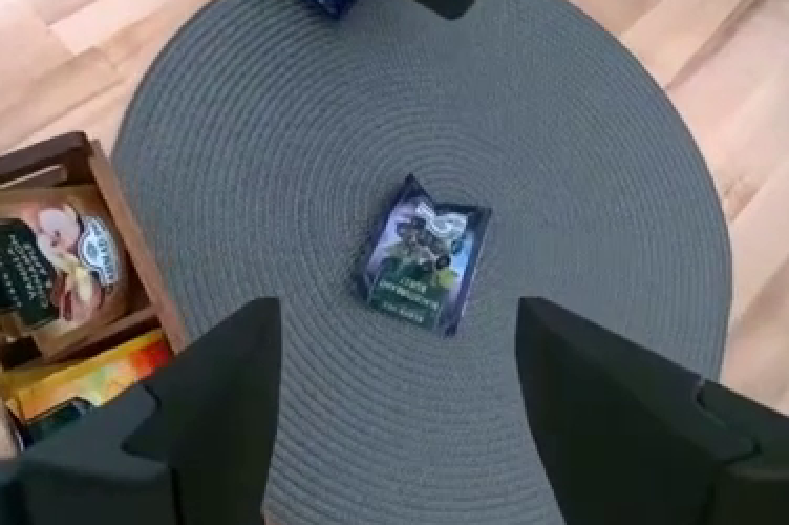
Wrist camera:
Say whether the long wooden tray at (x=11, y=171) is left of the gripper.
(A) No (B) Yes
(B)
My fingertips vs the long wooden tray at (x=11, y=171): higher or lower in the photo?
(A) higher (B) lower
(B)
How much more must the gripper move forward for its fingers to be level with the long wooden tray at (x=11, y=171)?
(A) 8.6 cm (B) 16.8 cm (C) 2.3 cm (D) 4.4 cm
(B)
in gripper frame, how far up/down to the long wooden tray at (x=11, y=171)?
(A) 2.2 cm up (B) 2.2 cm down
(B)
